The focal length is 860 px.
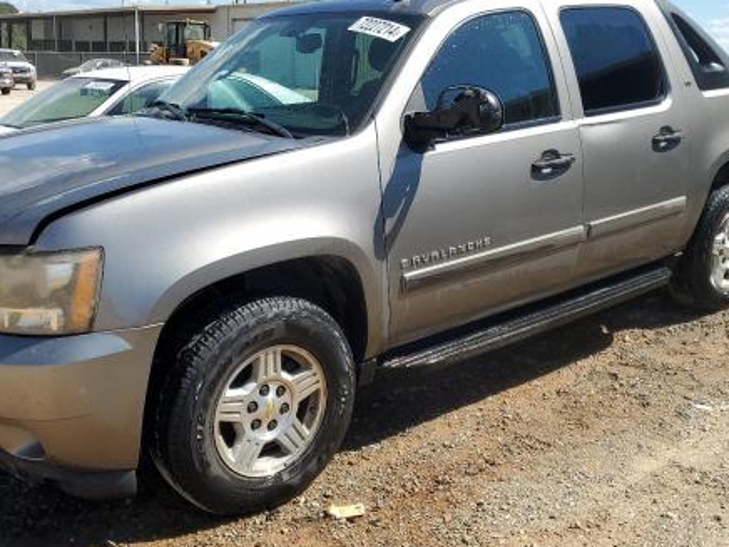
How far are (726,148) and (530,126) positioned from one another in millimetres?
1732

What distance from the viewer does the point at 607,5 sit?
442cm

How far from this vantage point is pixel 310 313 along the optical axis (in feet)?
10.1

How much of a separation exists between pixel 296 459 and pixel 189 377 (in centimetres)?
62

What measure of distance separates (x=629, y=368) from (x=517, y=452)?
1.26 m

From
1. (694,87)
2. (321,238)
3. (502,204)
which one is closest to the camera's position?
(321,238)

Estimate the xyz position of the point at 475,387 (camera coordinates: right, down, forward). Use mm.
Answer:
(564, 576, 4372)

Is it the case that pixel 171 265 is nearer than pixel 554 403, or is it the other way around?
pixel 171 265

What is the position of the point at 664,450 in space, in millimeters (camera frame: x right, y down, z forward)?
(1286, 759, 3713)

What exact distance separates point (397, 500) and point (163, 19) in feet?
188

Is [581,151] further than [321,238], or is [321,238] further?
[581,151]

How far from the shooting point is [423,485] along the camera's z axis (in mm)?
3385

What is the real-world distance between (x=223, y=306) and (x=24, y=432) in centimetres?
74

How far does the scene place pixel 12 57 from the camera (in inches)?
1575

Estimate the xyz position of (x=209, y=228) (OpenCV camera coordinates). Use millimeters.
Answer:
(-506, -148, 2788)

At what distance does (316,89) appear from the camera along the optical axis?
3557 millimetres

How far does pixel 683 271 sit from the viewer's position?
518 cm

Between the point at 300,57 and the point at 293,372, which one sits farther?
the point at 300,57

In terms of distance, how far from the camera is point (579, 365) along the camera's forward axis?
4693 millimetres

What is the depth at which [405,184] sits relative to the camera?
3.32 metres

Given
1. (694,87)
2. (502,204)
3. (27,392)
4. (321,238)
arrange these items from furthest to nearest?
(694,87), (502,204), (321,238), (27,392)

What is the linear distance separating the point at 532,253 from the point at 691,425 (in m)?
1.08

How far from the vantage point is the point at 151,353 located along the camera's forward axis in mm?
2712
